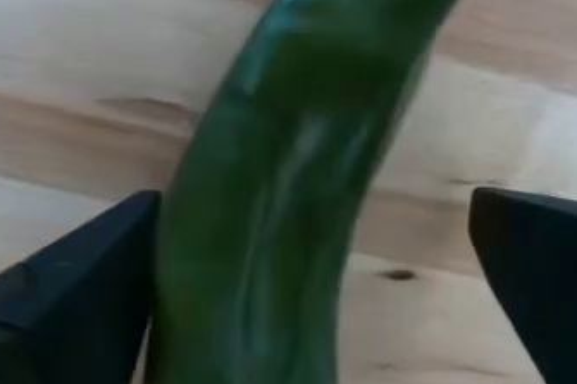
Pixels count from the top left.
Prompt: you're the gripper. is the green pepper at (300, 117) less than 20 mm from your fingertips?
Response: no

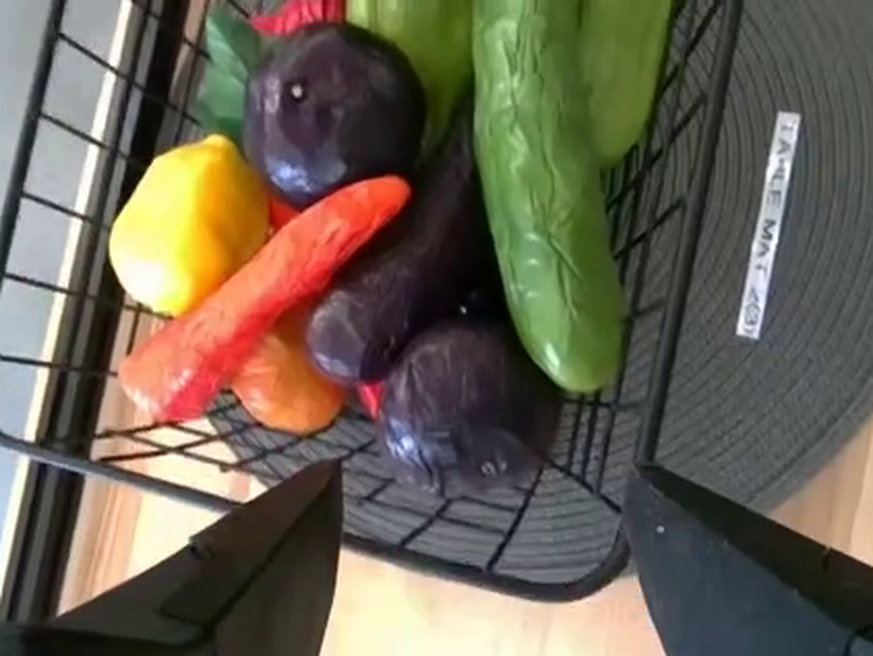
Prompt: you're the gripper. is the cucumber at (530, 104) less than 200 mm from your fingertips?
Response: yes

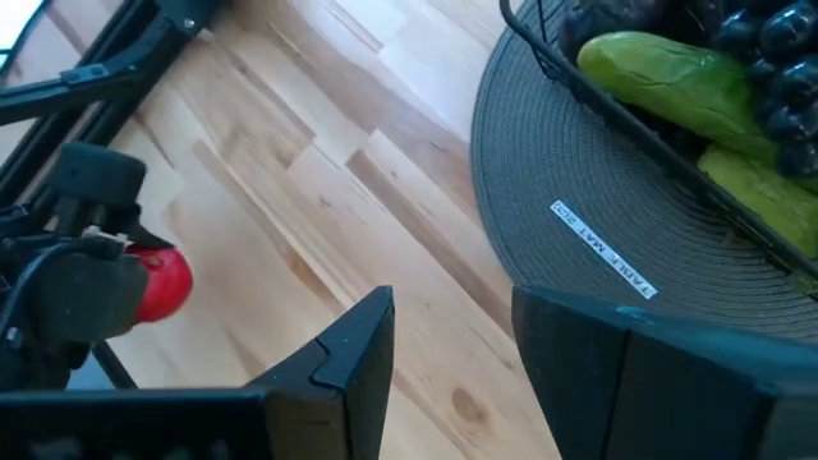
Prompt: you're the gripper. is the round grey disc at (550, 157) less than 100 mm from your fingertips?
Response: no

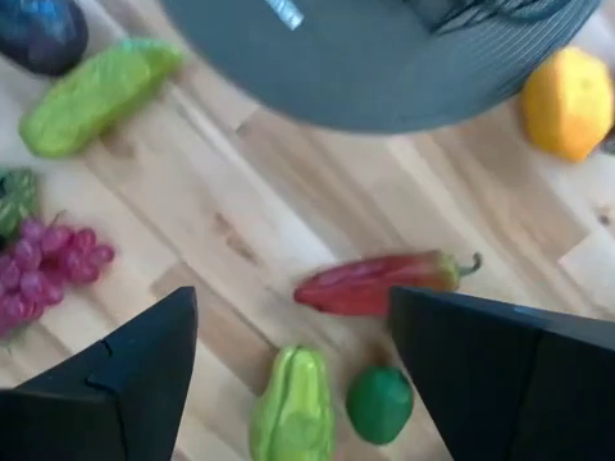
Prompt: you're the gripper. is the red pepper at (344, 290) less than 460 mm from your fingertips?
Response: yes

